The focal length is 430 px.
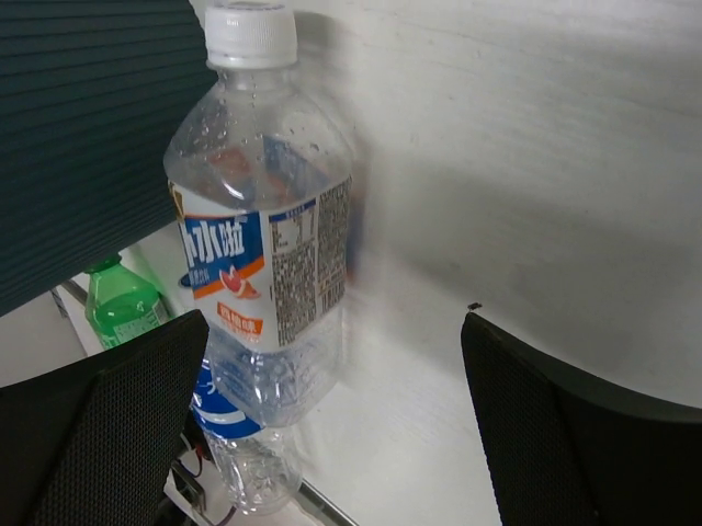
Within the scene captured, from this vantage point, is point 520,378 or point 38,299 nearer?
point 520,378

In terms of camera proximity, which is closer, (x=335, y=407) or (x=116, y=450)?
(x=116, y=450)

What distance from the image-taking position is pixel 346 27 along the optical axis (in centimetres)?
15.8

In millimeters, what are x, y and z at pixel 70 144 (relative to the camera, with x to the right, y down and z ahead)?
(-108, -49, 164)

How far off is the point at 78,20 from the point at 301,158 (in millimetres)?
102

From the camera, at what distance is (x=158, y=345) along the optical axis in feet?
0.367

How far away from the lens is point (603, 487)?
0.066 meters

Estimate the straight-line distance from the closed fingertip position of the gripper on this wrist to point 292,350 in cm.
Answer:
6.0

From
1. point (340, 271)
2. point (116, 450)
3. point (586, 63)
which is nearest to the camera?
point (116, 450)

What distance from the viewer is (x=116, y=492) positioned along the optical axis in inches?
3.65

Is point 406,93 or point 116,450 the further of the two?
point 406,93

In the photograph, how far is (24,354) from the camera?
0.695 meters

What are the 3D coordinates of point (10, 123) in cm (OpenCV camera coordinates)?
(-11.7, -5.0, 14.6)

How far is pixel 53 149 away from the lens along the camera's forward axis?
0.159 meters

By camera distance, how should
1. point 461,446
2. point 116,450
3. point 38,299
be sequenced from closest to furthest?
1. point 116,450
2. point 461,446
3. point 38,299

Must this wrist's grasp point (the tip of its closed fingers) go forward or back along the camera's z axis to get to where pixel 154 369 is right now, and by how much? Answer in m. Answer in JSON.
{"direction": "back", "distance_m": 0.040}

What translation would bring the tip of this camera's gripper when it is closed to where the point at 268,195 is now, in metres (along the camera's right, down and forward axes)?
(-0.023, -0.043, 0.004)

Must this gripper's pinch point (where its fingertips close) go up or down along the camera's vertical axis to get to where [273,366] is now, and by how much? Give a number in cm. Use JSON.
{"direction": "down", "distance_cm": 2.9}

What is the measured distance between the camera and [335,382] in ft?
0.876

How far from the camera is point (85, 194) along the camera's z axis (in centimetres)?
17.5

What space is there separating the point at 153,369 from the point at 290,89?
109mm

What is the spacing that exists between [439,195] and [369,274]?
6.2cm

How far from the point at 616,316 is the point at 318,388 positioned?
15.5 cm

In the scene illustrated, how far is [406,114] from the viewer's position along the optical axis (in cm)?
15.9

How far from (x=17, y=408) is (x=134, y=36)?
169 millimetres

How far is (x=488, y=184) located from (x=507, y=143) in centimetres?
1.6

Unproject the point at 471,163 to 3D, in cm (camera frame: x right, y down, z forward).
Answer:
(4.3, -3.8, 15.3)
